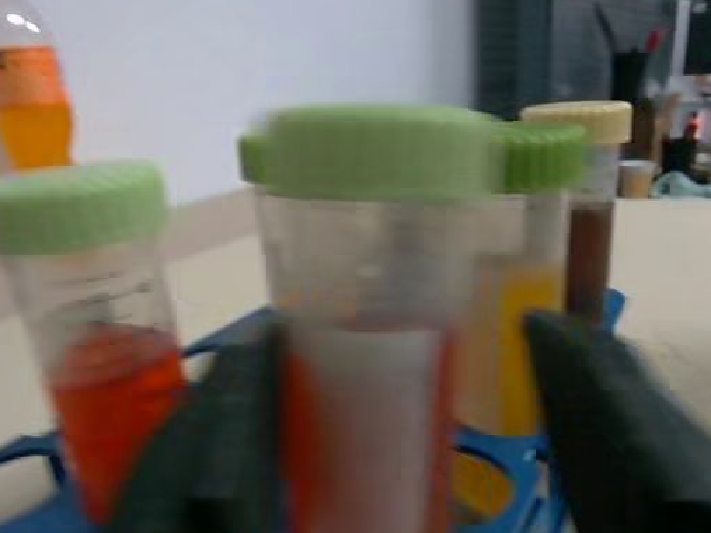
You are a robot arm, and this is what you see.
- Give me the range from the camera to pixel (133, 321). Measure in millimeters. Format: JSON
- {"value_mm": 120}
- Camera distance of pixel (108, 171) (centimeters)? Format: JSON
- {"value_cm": 11.8}
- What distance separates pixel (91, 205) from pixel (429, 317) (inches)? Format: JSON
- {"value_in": 2.7}
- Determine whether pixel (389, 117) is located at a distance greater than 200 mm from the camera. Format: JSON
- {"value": false}
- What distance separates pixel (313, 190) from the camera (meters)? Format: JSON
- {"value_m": 0.079}
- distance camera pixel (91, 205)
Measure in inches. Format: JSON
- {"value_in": 4.2}
